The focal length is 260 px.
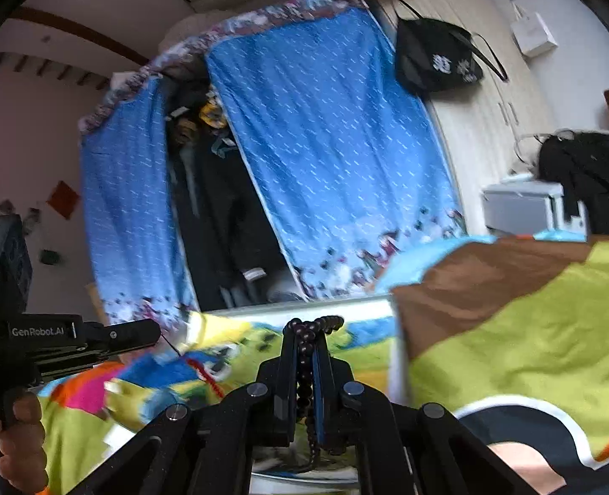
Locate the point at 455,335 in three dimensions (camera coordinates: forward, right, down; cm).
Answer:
(23.6, 16.5, 9.2)

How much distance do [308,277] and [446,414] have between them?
2.744 feet

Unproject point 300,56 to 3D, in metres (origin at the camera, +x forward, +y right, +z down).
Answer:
(0.795, -0.014, -0.735)

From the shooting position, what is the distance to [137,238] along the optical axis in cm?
97.0

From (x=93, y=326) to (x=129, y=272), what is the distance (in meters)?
1.14

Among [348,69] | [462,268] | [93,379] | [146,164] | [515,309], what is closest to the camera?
[515,309]

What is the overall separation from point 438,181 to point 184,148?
0.96 m

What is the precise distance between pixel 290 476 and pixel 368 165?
0.85 metres

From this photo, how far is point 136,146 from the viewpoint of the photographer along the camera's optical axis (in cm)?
89.8

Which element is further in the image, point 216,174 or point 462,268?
point 216,174

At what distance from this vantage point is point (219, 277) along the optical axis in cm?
97.4

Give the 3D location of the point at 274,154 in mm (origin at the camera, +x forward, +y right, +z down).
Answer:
(876, -106, -328)

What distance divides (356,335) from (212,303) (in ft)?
2.71

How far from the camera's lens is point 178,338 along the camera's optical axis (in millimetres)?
389

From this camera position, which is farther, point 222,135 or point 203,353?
point 222,135

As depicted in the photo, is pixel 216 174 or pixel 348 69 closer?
pixel 348 69

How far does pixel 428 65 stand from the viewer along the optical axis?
62.8cm

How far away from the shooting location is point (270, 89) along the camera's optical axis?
835mm

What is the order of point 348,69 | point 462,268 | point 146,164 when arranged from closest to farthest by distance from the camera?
point 462,268, point 348,69, point 146,164

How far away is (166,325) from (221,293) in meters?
0.34

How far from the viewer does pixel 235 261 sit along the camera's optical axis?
993mm

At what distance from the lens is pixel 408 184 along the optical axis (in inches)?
30.67

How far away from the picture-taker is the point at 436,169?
77.0 cm
